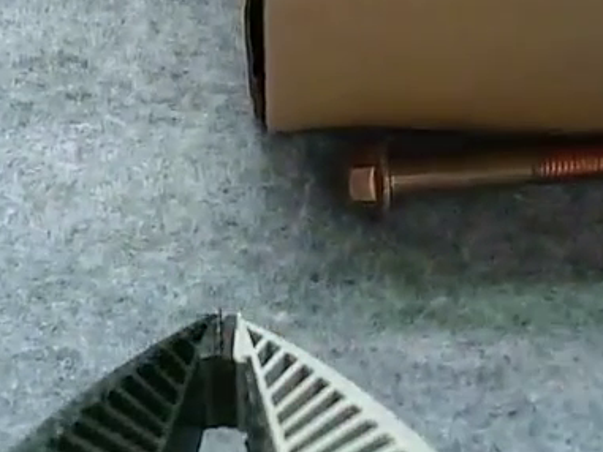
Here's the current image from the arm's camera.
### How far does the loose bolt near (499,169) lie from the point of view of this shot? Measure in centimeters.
Maybe 15.5 cm.

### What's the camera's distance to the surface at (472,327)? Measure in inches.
Looks like 6.1 in.

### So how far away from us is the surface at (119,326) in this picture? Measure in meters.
Its depth is about 0.146 m.

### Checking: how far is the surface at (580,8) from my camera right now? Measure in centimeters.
Approximately 11.9 cm.

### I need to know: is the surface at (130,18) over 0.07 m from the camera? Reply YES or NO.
YES

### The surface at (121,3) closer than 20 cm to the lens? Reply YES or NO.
YES

